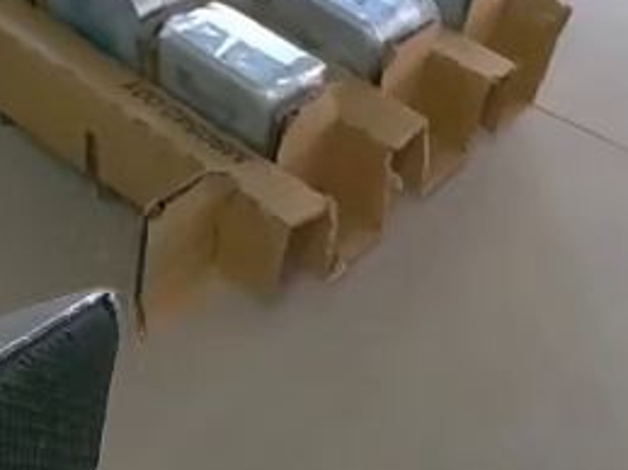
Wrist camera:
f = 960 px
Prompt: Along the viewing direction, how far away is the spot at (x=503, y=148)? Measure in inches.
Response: 13.0in or so.

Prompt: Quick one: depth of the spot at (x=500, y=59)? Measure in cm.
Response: Roughly 30.5cm.

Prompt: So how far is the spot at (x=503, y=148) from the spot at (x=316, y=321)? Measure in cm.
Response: About 10.4cm.

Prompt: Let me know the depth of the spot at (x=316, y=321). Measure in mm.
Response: Approximately 270mm.

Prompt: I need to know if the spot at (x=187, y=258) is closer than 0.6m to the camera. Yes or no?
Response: yes

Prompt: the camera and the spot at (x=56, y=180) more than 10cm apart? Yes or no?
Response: yes

